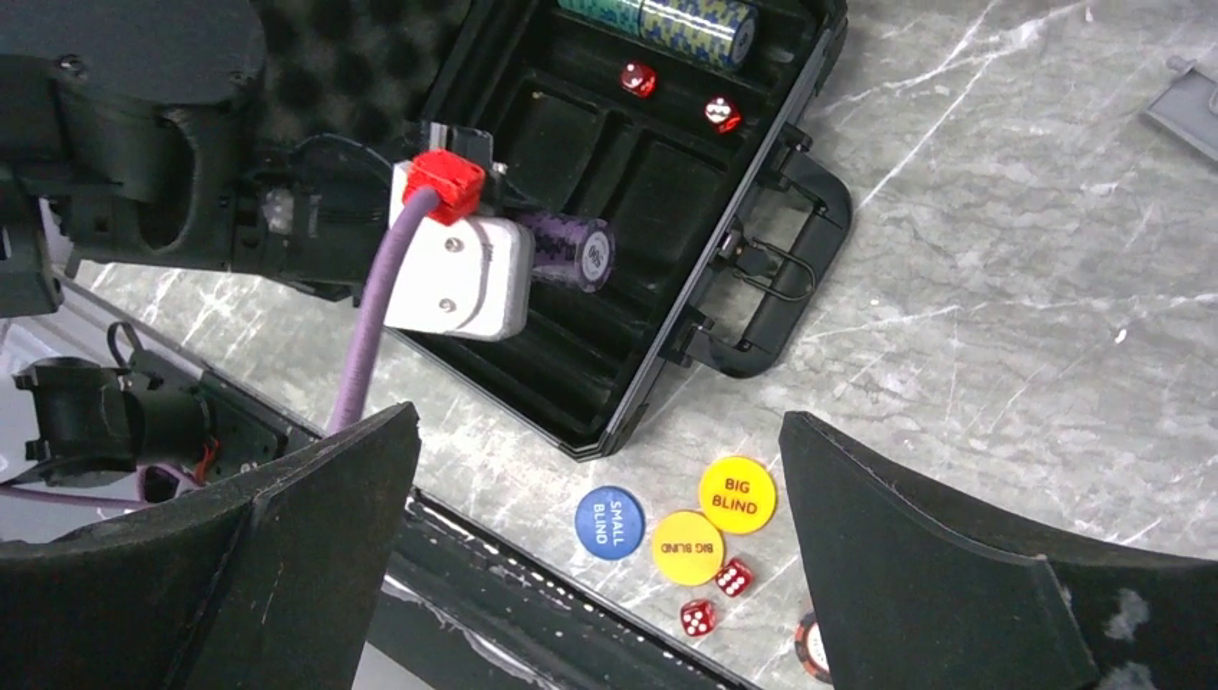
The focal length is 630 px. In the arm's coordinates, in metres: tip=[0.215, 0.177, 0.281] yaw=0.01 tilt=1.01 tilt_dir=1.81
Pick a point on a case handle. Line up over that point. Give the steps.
Case handle: at (741, 358)
Where the gripper would land: (756, 410)
Error right in the image ≈ -0.005 m
Error up in the image ≈ 0.032 m
Image right, in the arm's axes = (cos(yaw), sin(yaw)) = (cos(0.01), sin(0.01)) = (1.000, 0.010)
Image up, in the arm's axes = (-sin(yaw), cos(yaw)) = (-0.010, 1.000)
Move = error right * image right + error up * image up = -0.005 * (1.000, 0.010) + 0.032 * (-0.010, 1.000) = (-0.005, 0.032) m
New position = tip + move = (0.215, 0.177) + (-0.005, 0.032) = (0.210, 0.209) m
Distance to move = sqrt((-0.005)^2 + 0.032^2) = 0.032 m
Lined up before the move (within 0.02 m)? 0.032 >= 0.02, so no
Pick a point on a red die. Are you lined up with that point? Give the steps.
Red die: at (733, 578)
Where the gripper would land: (756, 410)
Error right in the image ≈ -0.014 m
Error up in the image ≈ -0.103 m
Image right, in the arm's axes = (cos(yaw), sin(yaw)) = (cos(0.01), sin(0.01)) = (1.000, 0.010)
Image up, in the arm's axes = (-sin(yaw), cos(yaw)) = (-0.010, 1.000)
Move = error right * image right + error up * image up = -0.014 * (1.000, 0.010) + (-0.103) * (-0.010, 1.000) = (-0.013, -0.103) m
New position = tip + move = (0.215, 0.177) + (-0.013, -0.103) = (0.202, 0.074) m
Distance to move = sqrt((-0.013)^2 + (-0.103)^2) = 0.104 m
Lined up (within 0.02 m)? 0.104 >= 0.02, so no
